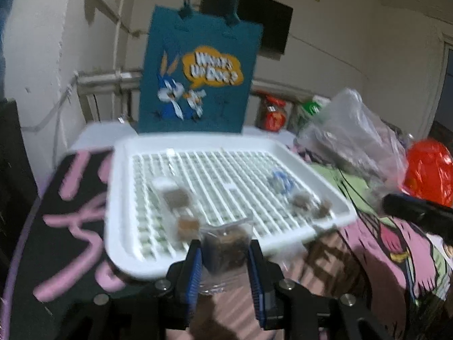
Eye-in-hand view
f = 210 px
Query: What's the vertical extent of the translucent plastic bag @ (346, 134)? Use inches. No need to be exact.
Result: Its top is 7 in up.
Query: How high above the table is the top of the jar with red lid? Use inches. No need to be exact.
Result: Its top is 4 in up.
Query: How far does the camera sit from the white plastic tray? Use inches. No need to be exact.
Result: Estimated at 13 in.
